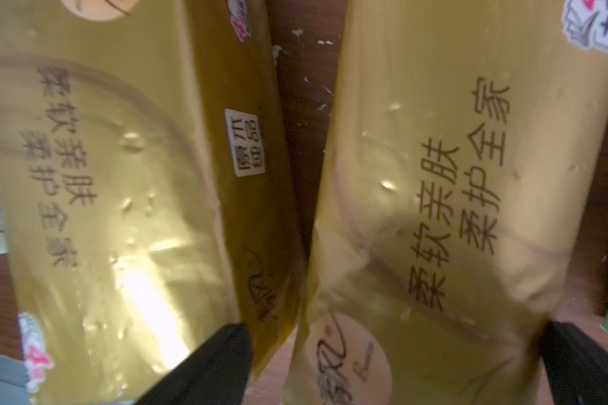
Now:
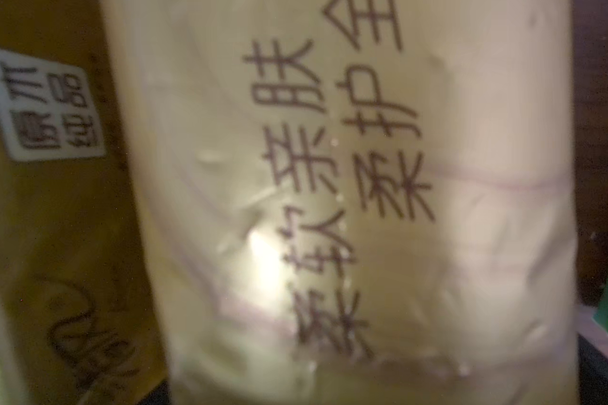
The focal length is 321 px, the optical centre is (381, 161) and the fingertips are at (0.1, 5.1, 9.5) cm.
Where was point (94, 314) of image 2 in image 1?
[262, 275]
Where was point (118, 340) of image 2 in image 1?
[271, 295]
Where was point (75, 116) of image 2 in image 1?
[254, 148]
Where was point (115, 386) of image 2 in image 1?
[270, 323]
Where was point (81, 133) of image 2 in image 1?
[256, 159]
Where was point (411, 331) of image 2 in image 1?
[465, 306]
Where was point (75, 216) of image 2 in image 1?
[257, 213]
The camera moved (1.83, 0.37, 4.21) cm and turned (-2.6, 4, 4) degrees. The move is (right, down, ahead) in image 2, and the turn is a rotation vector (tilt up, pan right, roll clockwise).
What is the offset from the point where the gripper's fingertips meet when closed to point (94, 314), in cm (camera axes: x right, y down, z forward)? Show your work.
Match in image 1: (262, 275)
Lens distortion: small
With the camera's turn undone = (262, 275) rotated by (2.6, -4, -4) degrees = (246, 271)
Parallax in x = 246 - 94 = 152 px
Pixels from centre = 246 - 381 = -135 px
Depth = (focal length × move right - pixels from centre × move ahead) / parallax = (321 × 1.83 - (-135) × 4.21) / 152 = (587.43 - (-568.35)) / 152 = 1155.78 / 152 = 7.6 cm
Right of the camera ≈ -6.9 cm
Down from the camera ≈ 3.4 cm
Offset = (right, down, depth) - fingertips = (-6.9, 3.4, 7.6) - (0.1, 5.1, 9.5) = (-7.0, -1.7, -1.9) cm
Between the fingers? no
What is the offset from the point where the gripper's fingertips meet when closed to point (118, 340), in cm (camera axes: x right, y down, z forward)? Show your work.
Match in image 1: (271, 295)
Lens distortion: small
With the camera's turn undone = (271, 295) rotated by (2.6, -4, -4) degrees = (257, 290)
Parallax in x = 257 - 118 = 139 px
Pixels from centre = 257 - 381 = -124 px
Depth = (focal length × move right - pixels from centre × move ahead) / parallax = (321 × 1.83 - (-124) × 4.21) / 139 = (587.43 - (-522.04)) / 139 = 1109.47 / 139 = 8.0 cm
Right of the camera ≈ -6.6 cm
Down from the camera ≈ 4.2 cm
Offset = (right, down, depth) - fingertips = (-6.6, 4.2, 8.0) - (0.1, 5.1, 9.5) = (-6.7, -0.9, -1.5) cm
Between the fingers? no
